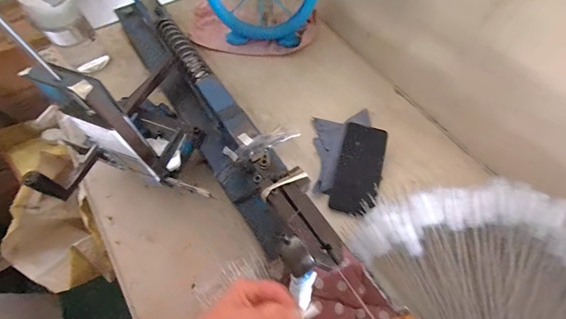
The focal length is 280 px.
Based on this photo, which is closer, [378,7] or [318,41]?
[378,7]

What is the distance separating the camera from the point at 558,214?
38.1cm

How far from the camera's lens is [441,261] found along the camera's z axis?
393mm

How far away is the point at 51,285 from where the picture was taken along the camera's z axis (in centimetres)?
53.1

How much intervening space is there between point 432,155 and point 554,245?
8.14 inches

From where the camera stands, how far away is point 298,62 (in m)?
0.63

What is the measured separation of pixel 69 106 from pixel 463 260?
0.52 m

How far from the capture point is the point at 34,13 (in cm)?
49.5

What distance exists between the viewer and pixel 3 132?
819 mm

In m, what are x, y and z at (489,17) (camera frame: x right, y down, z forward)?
(0.295, -0.202, 0.403)

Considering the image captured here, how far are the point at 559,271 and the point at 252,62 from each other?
0.63 meters

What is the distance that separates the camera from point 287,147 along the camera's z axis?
0.52 m

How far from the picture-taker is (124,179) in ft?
1.60

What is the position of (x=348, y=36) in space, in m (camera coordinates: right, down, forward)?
(0.145, -0.271, 0.621)

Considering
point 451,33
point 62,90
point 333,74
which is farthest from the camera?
point 333,74

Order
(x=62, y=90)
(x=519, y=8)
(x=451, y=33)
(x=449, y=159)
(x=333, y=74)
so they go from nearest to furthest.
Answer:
(x=62, y=90) < (x=519, y=8) < (x=451, y=33) < (x=449, y=159) < (x=333, y=74)

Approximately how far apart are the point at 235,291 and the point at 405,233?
0.790 ft

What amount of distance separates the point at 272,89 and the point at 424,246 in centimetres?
39.9

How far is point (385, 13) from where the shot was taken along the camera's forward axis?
54.3 cm

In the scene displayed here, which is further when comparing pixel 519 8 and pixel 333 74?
pixel 333 74

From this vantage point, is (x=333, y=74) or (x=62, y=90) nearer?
(x=62, y=90)

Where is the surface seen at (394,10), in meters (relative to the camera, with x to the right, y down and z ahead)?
(0.209, -0.279, 0.527)

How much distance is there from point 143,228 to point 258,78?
363mm
